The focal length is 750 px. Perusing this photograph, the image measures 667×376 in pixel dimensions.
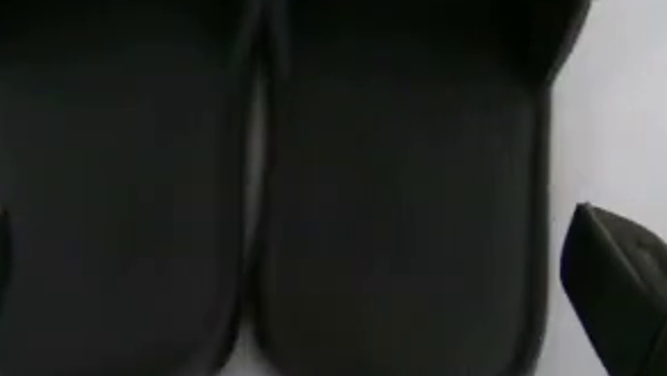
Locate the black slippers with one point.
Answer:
(281, 131)

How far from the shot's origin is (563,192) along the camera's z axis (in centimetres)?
25.1

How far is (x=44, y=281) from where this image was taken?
197mm

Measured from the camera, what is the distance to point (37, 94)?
0.217 meters

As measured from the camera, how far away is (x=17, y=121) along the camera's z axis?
8.38 inches

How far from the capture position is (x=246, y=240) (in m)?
0.210

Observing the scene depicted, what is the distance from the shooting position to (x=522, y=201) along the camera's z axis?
0.216 metres

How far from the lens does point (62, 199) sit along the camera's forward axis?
0.678ft

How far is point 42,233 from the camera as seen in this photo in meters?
0.201
